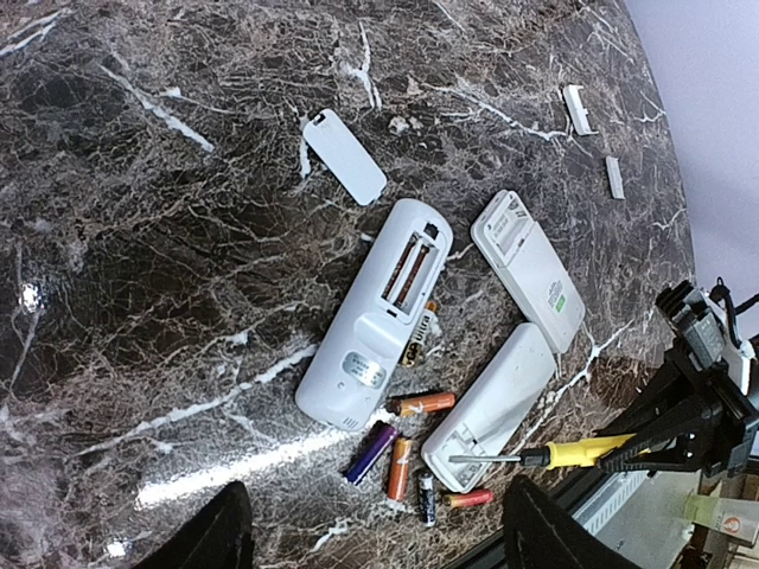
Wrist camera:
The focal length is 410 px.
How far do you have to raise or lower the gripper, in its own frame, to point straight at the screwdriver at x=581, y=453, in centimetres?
down 10.8 cm
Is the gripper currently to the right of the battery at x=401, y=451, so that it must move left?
no
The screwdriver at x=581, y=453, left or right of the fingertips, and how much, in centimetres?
right 13.8 cm
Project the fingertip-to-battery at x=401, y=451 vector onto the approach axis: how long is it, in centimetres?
11.7 cm
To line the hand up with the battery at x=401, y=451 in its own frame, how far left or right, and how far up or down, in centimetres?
right 1.7 cm, down 10.6 cm
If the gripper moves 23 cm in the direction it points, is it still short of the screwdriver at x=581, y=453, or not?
no
